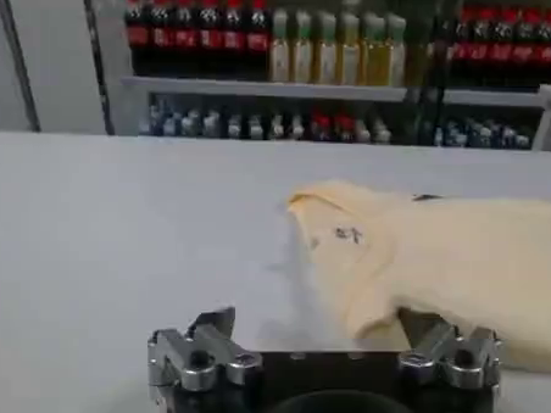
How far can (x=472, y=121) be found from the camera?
142.4cm

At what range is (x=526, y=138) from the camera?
4.454ft

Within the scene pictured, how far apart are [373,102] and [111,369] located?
1.396 m

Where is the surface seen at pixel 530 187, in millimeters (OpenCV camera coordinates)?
(305, -23, 464)

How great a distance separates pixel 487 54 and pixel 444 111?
286mm

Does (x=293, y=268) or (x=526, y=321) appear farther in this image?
(x=293, y=268)

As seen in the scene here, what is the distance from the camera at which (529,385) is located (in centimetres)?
22.2

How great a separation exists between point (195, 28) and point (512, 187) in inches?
41.39

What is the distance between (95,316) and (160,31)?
45.29 inches

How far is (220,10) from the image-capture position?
1220 millimetres

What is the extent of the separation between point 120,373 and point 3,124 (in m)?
2.172

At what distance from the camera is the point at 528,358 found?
0.766ft

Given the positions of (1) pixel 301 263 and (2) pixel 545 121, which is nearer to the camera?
(1) pixel 301 263

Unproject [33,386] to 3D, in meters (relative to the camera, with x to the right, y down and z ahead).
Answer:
(-0.129, 0.096, 0.216)

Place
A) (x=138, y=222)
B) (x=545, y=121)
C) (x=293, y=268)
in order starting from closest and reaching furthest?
(x=293, y=268)
(x=138, y=222)
(x=545, y=121)

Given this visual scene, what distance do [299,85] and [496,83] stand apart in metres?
0.646

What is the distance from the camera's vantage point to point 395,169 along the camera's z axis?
0.498 m

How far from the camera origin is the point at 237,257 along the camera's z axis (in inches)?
12.83

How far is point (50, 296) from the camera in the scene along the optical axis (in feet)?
0.916

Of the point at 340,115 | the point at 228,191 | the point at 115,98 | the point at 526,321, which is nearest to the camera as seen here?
the point at 526,321

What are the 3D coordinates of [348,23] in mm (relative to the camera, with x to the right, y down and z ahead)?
(221, -555, 1225)

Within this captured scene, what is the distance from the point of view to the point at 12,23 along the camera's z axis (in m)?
1.767

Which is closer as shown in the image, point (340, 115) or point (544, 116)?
point (544, 116)
